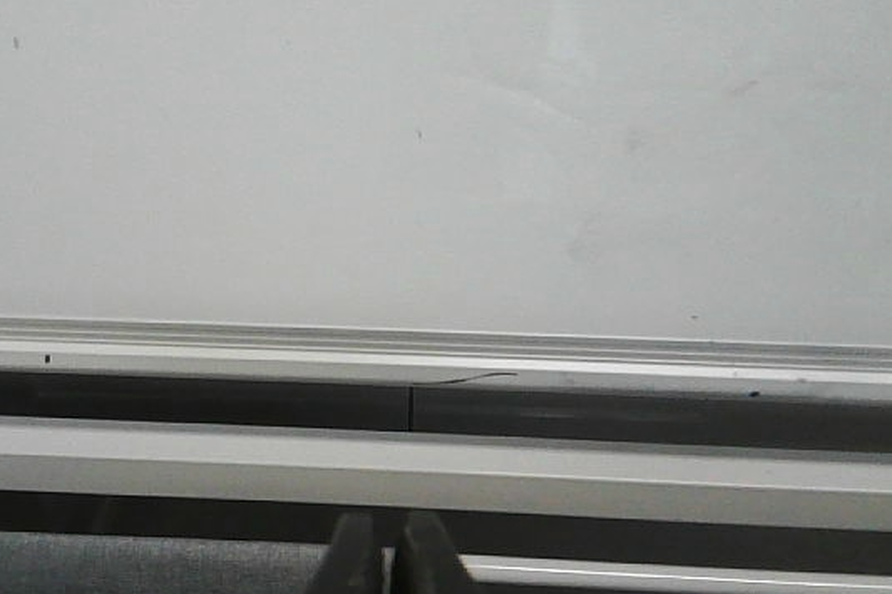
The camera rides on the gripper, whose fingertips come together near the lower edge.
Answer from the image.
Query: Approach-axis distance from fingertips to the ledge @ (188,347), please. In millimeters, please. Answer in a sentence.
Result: The approach-axis offset between the TCP and the ledge @ (188,347) is 149 mm.
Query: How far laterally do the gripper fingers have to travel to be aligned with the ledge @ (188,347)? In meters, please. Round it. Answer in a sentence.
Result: The TCP must translate sideways to align with the ledge @ (188,347), by 0.06 m to the left.
